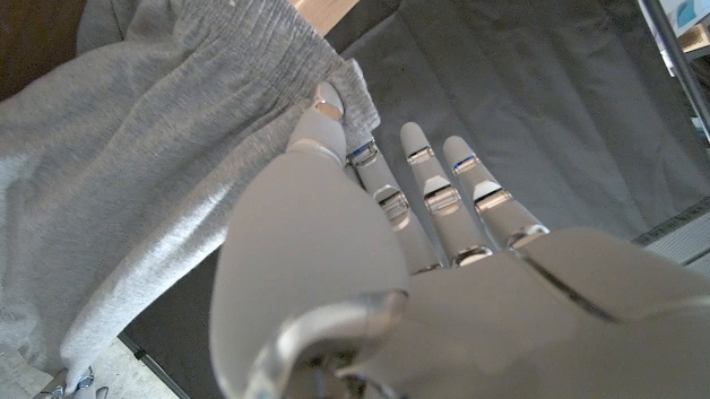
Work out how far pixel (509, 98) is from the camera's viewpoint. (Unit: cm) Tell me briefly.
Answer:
That's 58.5cm.
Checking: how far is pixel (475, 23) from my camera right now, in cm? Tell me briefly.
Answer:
57.0cm.
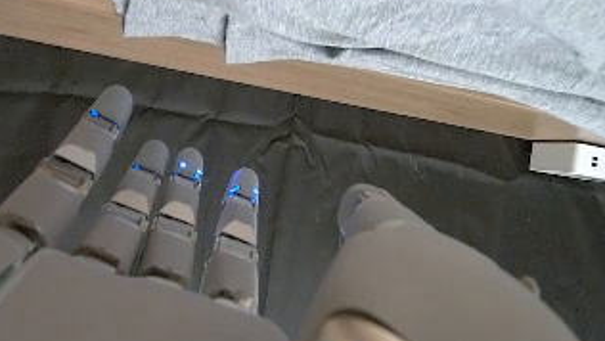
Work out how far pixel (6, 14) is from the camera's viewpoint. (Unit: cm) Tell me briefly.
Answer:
That's 33.1cm.
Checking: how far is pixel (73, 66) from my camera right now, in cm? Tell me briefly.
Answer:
43.8cm.
